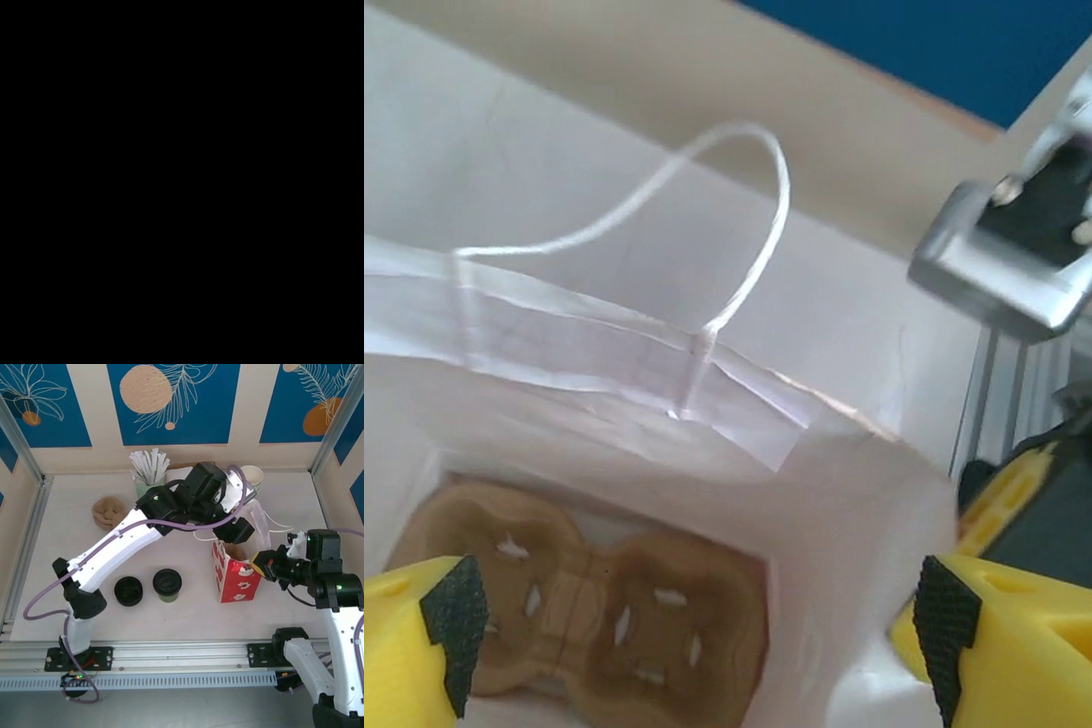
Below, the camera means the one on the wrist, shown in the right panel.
Identify the one closer to the camera: the point at (413, 322) or the point at (854, 22).

The point at (413, 322), I think.

Compared with the point at (858, 90), is the point at (650, 429) closer to the camera?

yes

i need the depth for the point at (509, 367)
(in meters)

Around 0.207 m.

